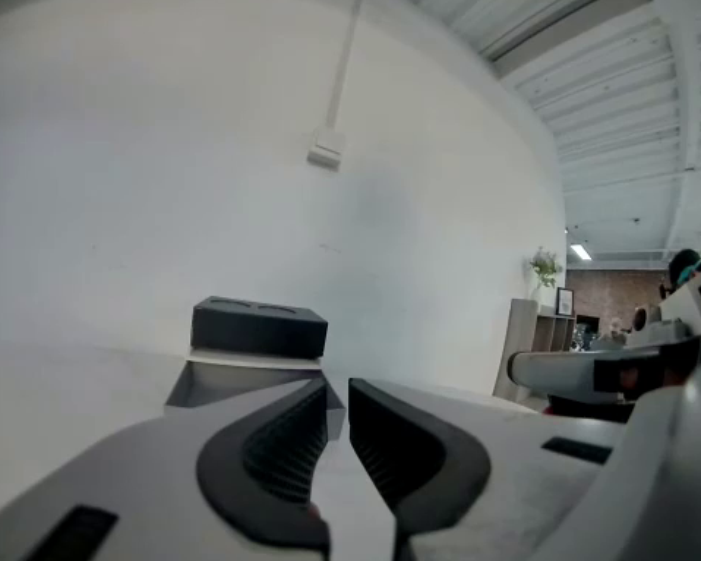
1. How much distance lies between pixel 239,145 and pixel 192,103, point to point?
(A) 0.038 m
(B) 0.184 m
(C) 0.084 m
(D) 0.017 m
B
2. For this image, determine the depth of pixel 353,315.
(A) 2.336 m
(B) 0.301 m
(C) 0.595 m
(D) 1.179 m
C
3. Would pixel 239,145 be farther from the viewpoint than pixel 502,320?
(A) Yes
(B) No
B
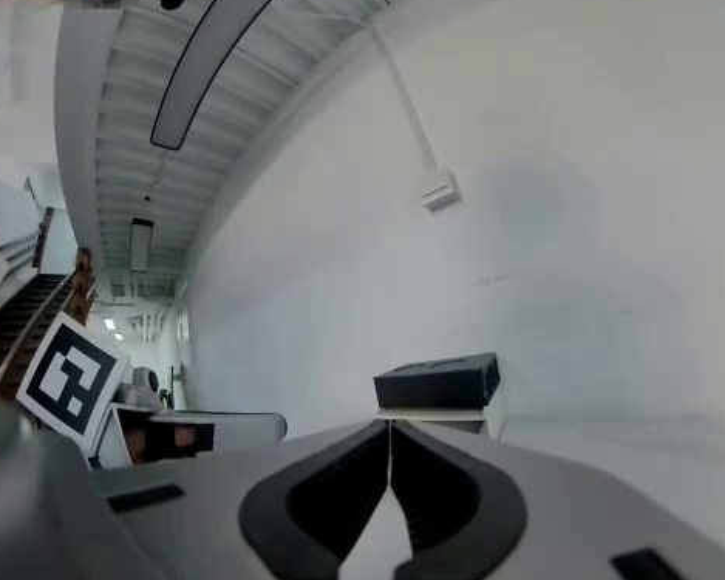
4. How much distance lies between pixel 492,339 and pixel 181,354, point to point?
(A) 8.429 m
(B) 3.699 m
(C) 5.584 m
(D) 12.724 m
B
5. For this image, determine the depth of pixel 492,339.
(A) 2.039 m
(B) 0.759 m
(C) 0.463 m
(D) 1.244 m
C
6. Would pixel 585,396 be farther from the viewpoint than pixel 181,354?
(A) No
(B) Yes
A
